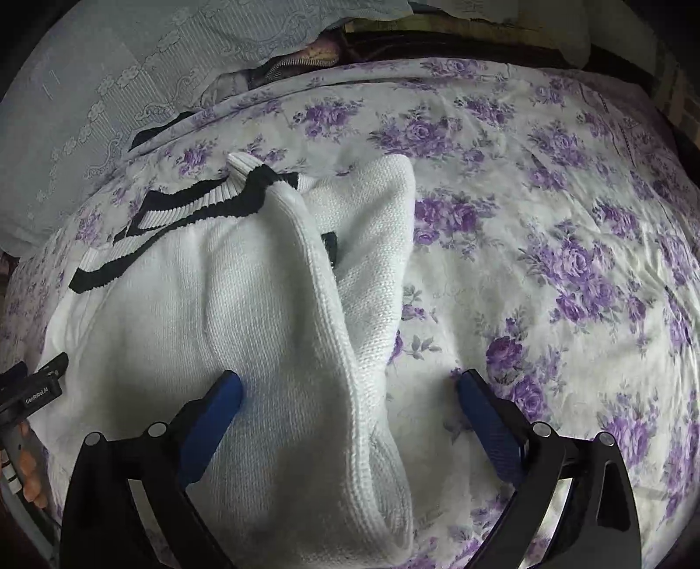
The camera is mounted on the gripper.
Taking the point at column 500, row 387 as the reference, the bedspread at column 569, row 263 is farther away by 2.2 centimeters.
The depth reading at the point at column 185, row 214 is 19.9 centimeters.
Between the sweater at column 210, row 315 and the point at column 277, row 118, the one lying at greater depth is the point at column 277, row 118.
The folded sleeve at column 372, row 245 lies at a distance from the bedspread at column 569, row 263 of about 11.3 centimeters.
